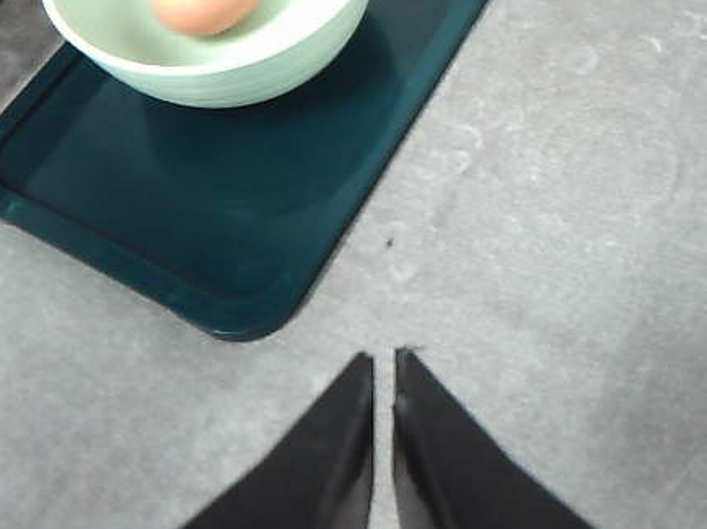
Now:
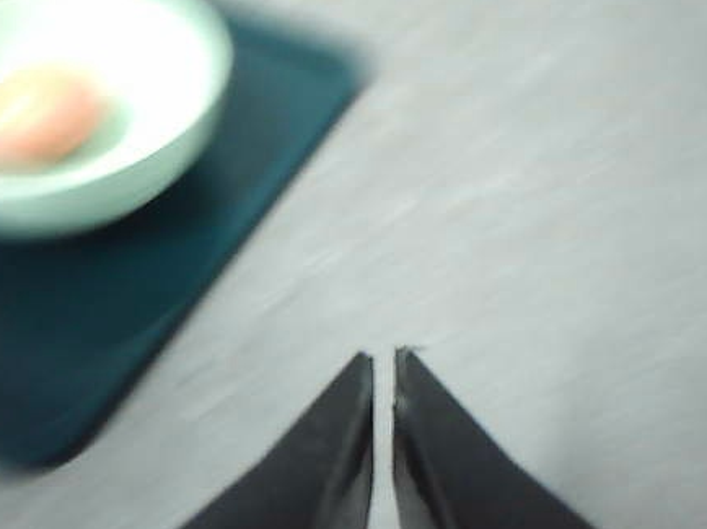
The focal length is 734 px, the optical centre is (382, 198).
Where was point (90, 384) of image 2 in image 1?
[289, 256]
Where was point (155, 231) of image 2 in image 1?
[334, 95]
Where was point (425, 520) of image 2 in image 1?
on the gripper
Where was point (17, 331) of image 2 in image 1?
[215, 202]
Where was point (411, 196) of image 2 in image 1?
[608, 40]
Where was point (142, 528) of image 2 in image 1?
hidden
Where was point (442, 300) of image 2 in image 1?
[647, 163]
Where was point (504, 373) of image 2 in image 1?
out of view
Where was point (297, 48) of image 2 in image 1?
out of view
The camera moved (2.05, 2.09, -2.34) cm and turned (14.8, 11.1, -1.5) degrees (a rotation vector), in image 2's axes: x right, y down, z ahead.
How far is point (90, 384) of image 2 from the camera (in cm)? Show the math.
In image 1: (289, 256)
Lens distortion: small
With the camera's turn undone = (289, 256) rotated by (-14.8, -11.1, 1.5) degrees = (124, 459)
Disparity in y = 459 - 384 = 75 px
Pixels from centre = 459 - 198 = 261 px
Depth = (focal length × move down - pixels from centre × move ahead) / disparity = (734 × 2.09 - 261 × (-2.34)) / 75 = (1534.06 - (-610.74)) / 75 = 2144.8 / 75 = 28.6 cm
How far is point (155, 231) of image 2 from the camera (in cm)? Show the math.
In image 1: (334, 95)
Lens distortion: small
With the camera's turn undone = (334, 95) rotated by (-14.8, -11.1, 1.5) degrees = (187, 283)
Disparity in y = 283 - 231 = 52 px
Pixels from centre = 283 - 198 = 85 px
Depth = (focal length × move down - pixels from centre × move ahead) / disparity = (734 × 2.09 - 85 × (-2.34)) / 52 = (1534.06 - (-198.9)) / 52 = 1732.96 / 52 = 33.3 cm
